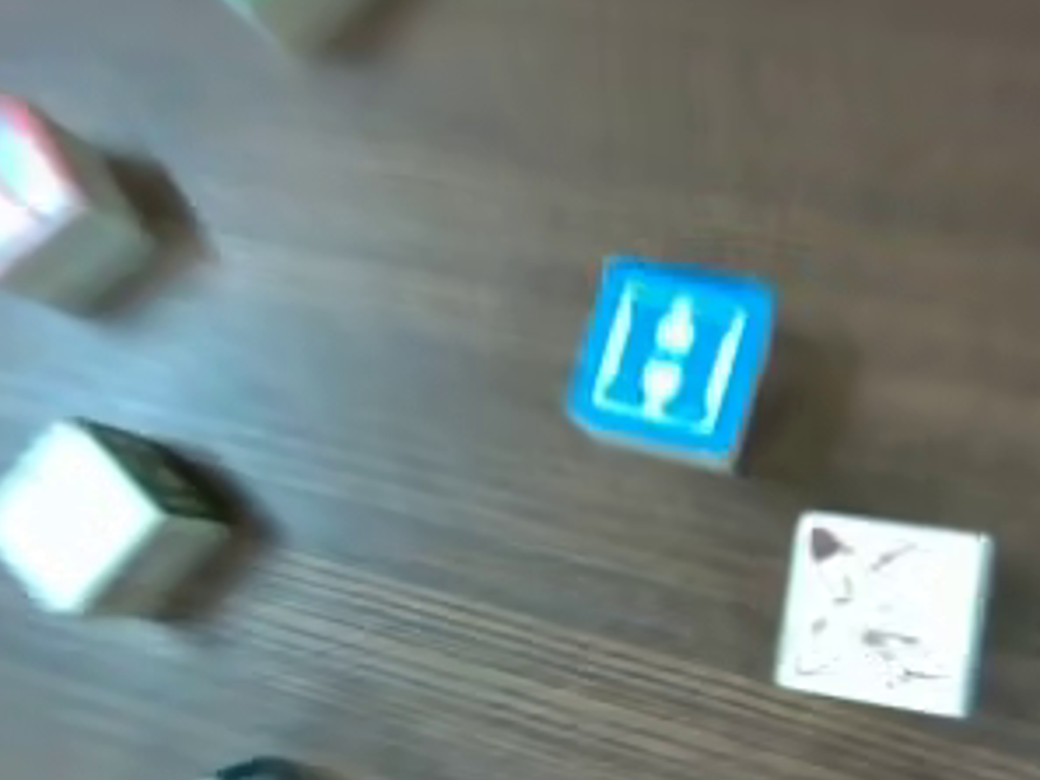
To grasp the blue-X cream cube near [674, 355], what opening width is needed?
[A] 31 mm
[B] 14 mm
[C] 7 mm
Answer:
[A] 31 mm
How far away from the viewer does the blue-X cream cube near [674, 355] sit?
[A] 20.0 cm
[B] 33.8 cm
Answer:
[A] 20.0 cm
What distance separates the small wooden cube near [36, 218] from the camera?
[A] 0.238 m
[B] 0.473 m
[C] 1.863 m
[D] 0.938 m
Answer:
[A] 0.238 m
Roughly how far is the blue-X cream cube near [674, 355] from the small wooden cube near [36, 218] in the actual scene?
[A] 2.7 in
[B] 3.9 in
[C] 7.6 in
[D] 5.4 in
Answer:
[D] 5.4 in
